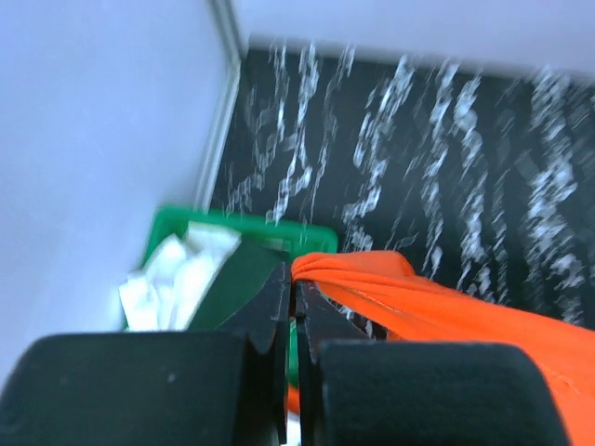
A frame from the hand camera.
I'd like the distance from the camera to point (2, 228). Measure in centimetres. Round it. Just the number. 26
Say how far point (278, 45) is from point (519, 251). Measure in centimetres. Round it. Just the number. 52
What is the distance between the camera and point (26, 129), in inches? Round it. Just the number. 10
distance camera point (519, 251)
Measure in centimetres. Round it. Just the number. 52
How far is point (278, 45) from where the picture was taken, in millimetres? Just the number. 635
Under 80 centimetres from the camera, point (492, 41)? Yes.
